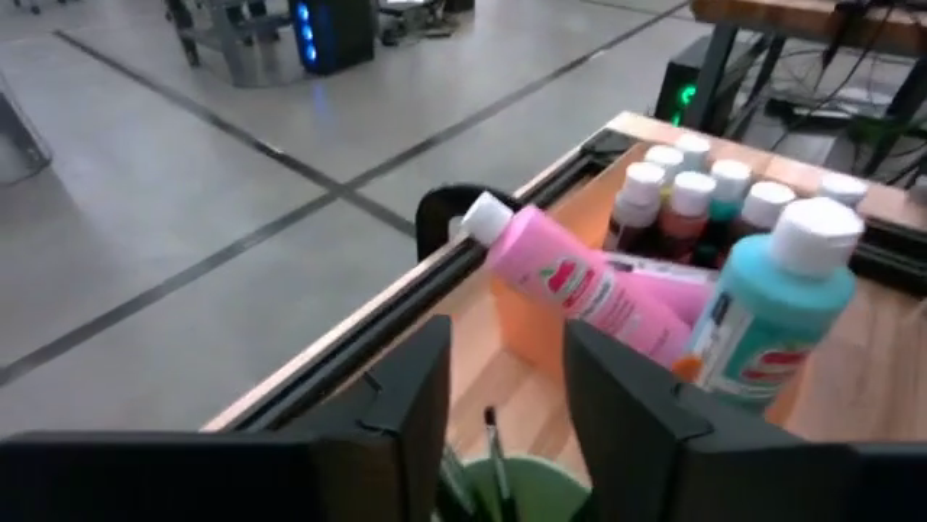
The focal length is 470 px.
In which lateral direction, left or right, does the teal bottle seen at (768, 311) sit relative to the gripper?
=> right
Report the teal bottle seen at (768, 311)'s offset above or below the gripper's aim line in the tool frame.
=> down by 1.2 inches
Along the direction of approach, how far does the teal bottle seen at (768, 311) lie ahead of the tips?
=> 3.3 inches
